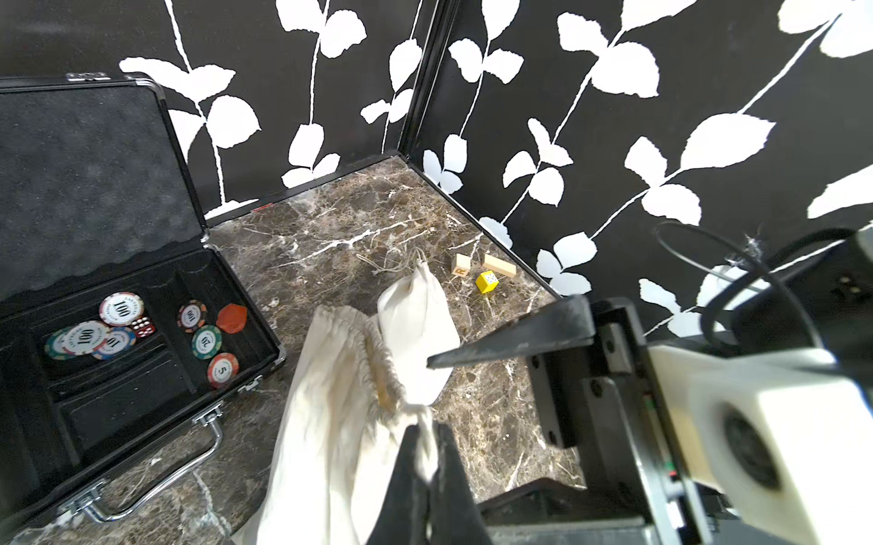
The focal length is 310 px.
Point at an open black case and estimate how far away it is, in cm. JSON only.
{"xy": [118, 377], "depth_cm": 34.4}
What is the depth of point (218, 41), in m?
0.384
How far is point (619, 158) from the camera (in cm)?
56.5
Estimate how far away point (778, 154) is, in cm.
44.0
